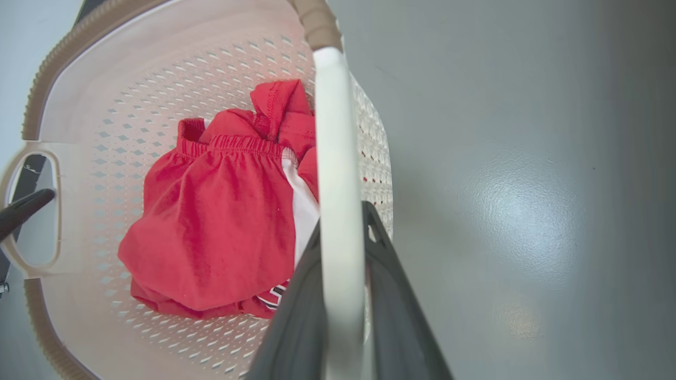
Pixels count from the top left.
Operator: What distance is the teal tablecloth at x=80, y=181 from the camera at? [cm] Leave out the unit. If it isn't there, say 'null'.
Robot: null
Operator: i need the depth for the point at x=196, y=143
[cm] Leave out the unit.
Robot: 23.2
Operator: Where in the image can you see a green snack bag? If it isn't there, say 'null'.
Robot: null
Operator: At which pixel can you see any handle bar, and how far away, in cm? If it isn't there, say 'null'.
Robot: x=333, y=136, 7.1 cm
